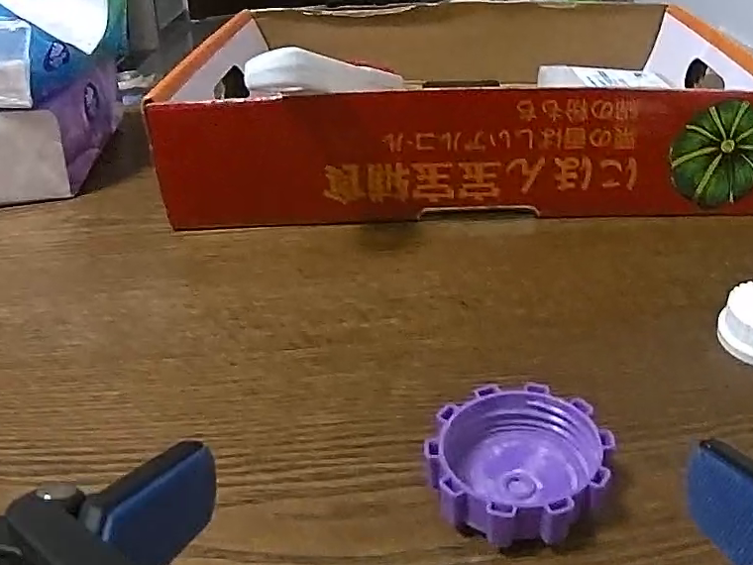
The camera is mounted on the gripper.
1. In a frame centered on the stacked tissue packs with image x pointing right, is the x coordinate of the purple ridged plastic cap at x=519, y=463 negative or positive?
Positive.
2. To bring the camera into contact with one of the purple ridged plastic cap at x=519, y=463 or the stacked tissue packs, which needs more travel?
The stacked tissue packs.
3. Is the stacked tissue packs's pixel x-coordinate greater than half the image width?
No.
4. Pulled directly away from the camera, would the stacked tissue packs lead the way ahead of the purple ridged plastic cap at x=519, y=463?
Yes.
